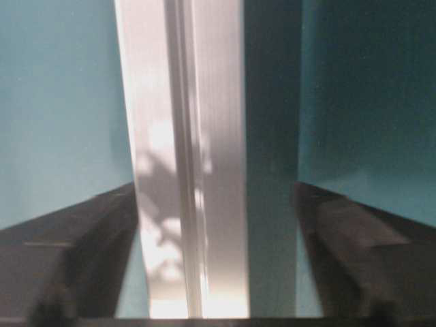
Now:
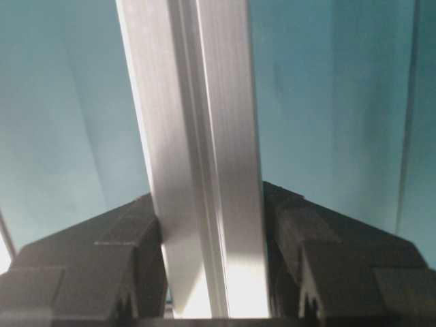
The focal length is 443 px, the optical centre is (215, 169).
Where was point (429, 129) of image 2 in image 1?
out of view
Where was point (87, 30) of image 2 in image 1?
out of view
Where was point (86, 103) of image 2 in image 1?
out of view
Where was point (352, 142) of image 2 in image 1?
out of view
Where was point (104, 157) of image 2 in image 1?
out of view
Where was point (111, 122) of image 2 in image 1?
out of view
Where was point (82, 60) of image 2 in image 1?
out of view
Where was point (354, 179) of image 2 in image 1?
out of view
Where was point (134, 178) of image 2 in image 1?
out of view
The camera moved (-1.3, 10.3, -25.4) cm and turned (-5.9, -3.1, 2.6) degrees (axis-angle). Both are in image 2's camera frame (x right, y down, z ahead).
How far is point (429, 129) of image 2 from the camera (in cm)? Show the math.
Match in image 1: out of view, so can't triangulate
Estimated depth ≈ 44.6 cm
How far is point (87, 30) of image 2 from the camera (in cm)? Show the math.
Match in image 1: out of view, so can't triangulate
Estimated depth ≈ 42.6 cm
